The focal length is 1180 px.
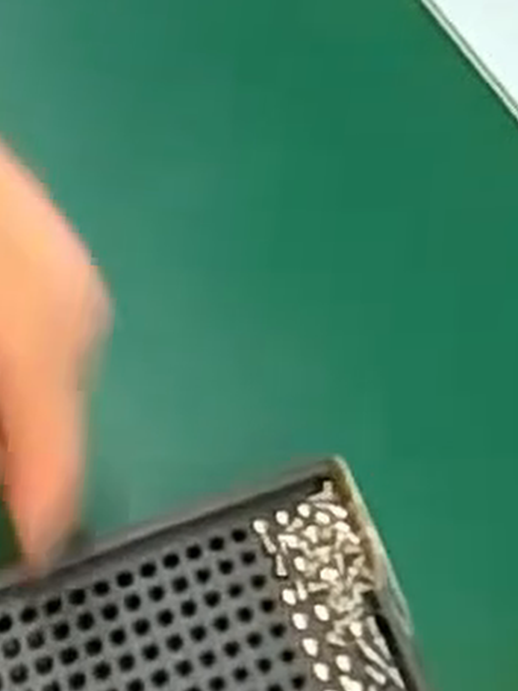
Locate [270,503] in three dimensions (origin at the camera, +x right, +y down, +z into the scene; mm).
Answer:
(2, 38, 297)

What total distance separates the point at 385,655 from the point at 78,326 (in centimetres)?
12.1

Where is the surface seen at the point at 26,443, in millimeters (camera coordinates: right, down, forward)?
(-43, 18, 221)

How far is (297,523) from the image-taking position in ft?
0.975

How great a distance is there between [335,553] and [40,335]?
0.114 m

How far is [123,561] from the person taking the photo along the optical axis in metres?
0.289

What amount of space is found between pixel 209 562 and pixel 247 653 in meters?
0.022

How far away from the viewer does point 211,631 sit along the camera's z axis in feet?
0.940

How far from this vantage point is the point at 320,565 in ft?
0.964

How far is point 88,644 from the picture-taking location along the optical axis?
28.1 centimetres

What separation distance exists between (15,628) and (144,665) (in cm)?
3.1

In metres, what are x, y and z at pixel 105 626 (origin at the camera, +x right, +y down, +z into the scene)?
(-0.036, 0.064, 0.283)

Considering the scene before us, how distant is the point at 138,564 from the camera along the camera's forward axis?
0.290 metres

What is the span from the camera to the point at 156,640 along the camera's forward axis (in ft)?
0.931

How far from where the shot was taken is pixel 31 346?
209mm

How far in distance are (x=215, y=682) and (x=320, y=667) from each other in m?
0.024

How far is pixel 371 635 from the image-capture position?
0.289 m
